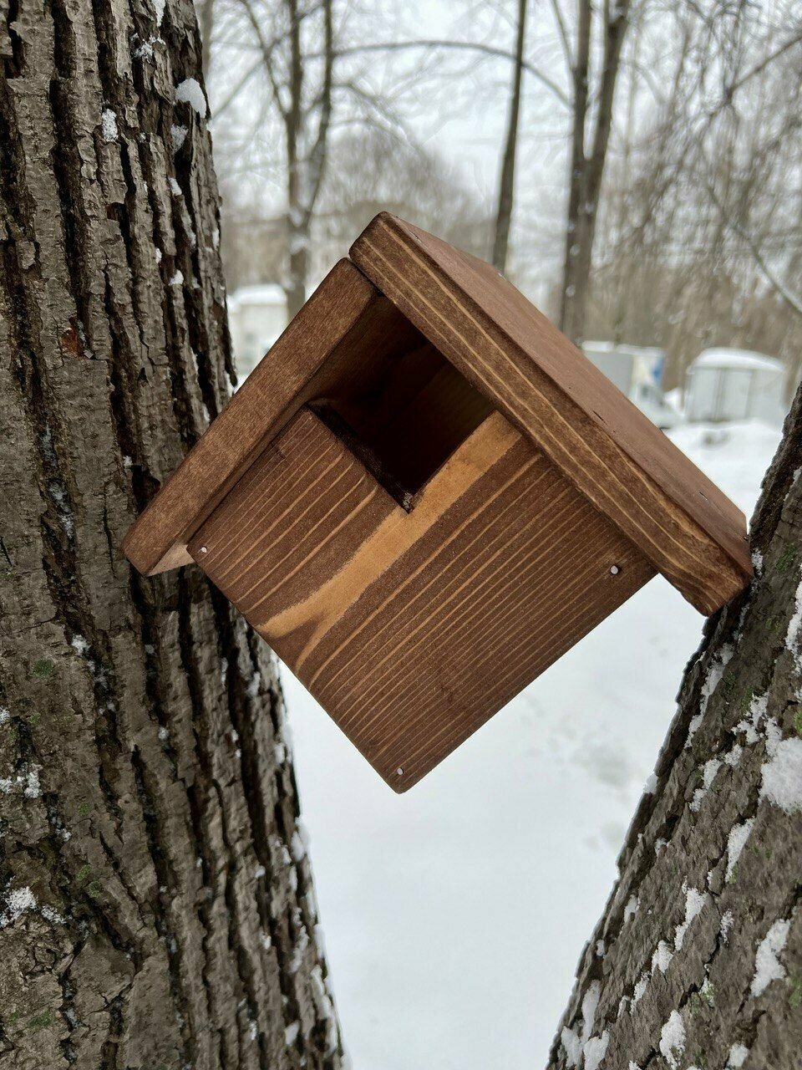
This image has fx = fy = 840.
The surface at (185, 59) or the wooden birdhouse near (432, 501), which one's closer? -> the wooden birdhouse near (432, 501)
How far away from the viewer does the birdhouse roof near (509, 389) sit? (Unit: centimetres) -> 29.4 centimetres
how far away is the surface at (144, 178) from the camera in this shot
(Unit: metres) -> 0.371 metres
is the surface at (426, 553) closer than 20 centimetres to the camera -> no
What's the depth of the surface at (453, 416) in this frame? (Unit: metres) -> 0.434 metres
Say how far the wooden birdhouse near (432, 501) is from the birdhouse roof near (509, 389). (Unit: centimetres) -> 5.8 centimetres
